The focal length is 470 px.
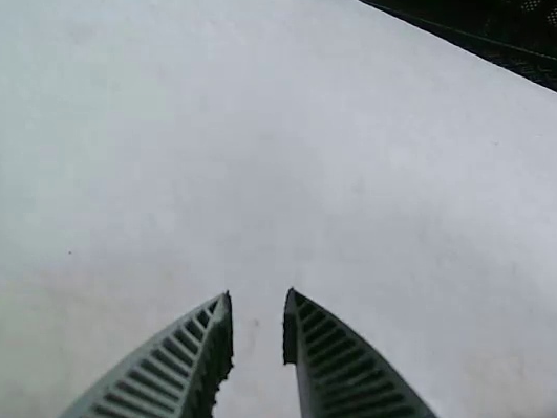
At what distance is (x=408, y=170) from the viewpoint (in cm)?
28.0

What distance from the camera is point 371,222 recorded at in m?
0.259

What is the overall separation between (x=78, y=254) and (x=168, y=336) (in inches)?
4.67

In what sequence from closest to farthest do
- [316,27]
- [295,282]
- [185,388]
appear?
[185,388] → [295,282] → [316,27]

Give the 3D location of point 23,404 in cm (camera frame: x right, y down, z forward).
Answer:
(-9.1, 7.0, 16.5)

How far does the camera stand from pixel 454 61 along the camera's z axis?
0.350 metres

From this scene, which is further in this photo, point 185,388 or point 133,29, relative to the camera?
point 133,29

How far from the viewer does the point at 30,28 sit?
0.273 m

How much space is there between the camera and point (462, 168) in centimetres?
29.0

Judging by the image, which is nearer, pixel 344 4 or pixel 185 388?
pixel 185 388

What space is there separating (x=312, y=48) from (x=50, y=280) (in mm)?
214

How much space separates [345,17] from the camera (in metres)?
0.342

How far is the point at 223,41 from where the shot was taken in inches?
11.60

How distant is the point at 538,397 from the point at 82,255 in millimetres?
216

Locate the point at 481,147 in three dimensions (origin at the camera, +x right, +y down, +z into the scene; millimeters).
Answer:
(128, -39, 305)

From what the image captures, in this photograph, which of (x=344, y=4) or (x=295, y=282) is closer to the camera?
(x=295, y=282)

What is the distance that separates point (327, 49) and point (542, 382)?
8.91 inches

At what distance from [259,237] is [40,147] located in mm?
119

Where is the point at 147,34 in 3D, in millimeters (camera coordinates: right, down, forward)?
(-79, -105, 284)

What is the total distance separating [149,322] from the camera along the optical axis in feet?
0.644

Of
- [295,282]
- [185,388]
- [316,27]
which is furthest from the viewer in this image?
[316,27]

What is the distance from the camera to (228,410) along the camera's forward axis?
0.606 ft

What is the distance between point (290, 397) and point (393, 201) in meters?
0.125
